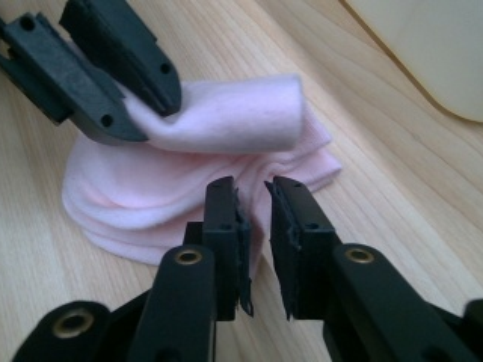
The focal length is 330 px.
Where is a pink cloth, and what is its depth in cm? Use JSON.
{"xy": [245, 133], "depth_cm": 9.1}
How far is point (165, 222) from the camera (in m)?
0.105
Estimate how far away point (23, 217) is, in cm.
12.1
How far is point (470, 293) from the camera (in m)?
0.115
